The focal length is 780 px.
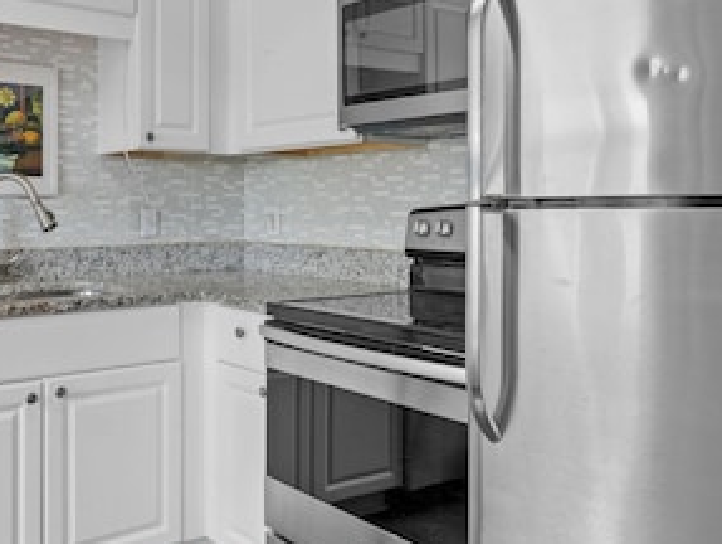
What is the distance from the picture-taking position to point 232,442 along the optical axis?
2.36 meters

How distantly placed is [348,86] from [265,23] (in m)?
0.60

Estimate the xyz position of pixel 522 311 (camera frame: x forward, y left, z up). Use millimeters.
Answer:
(1308, -243, -57)

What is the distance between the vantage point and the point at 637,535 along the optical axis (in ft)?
4.03

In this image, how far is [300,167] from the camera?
9.88 ft

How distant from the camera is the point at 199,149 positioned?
2.78 meters

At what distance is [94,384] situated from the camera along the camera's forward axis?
2.17 meters

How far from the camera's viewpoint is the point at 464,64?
6.18ft

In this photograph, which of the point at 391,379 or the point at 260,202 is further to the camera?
the point at 260,202

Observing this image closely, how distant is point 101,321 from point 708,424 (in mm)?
1584

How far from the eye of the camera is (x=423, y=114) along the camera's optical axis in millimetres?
1982

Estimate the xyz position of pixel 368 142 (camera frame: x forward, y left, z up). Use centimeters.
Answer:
(245, -1, 41)

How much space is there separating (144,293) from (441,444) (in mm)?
1082

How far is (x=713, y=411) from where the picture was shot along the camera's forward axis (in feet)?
3.75

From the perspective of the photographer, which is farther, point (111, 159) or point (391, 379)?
point (111, 159)

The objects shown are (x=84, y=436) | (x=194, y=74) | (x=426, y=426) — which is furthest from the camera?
(x=194, y=74)

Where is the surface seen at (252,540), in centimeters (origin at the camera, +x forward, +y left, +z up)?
(232, 33, -78)

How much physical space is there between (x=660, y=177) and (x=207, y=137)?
75.6 inches

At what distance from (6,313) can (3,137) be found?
2.76 feet

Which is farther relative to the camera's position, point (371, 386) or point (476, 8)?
point (371, 386)

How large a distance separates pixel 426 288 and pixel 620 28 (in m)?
0.94

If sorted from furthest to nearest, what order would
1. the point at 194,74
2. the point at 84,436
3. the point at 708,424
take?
the point at 194,74
the point at 84,436
the point at 708,424

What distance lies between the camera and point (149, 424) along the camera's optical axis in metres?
2.31
